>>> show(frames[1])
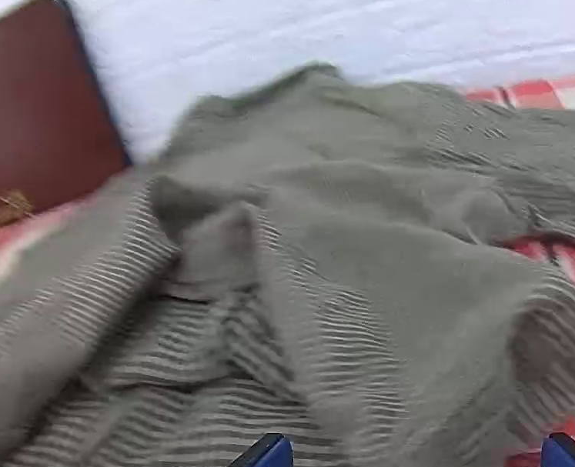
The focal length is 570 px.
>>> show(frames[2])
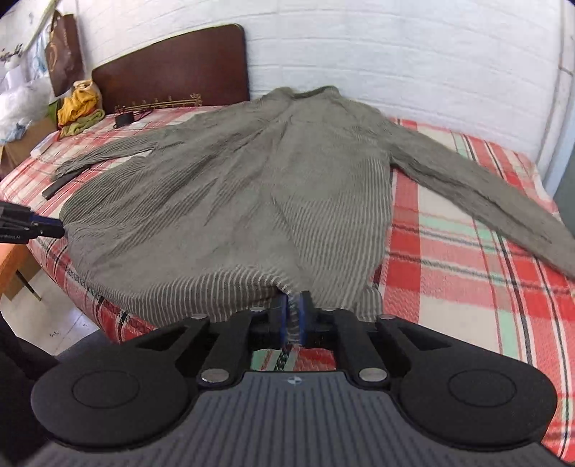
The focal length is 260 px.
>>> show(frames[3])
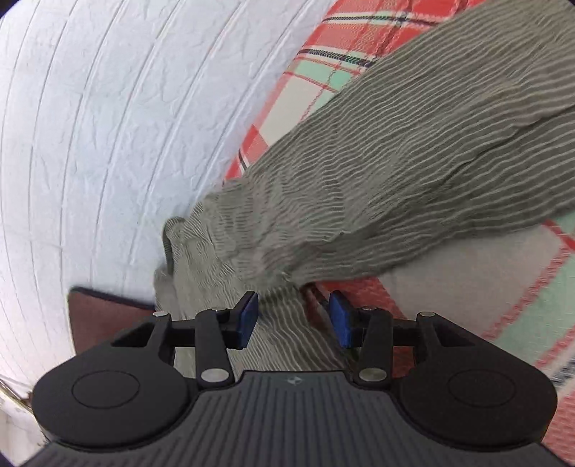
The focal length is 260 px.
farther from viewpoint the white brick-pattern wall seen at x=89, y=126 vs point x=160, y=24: the white brick-pattern wall seen at x=89, y=126
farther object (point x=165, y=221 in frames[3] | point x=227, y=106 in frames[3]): point x=165, y=221 in frames[3]
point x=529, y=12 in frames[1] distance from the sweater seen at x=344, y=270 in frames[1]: 36.6cm
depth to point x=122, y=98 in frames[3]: 28.6cm
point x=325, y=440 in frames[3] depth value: 3.8cm
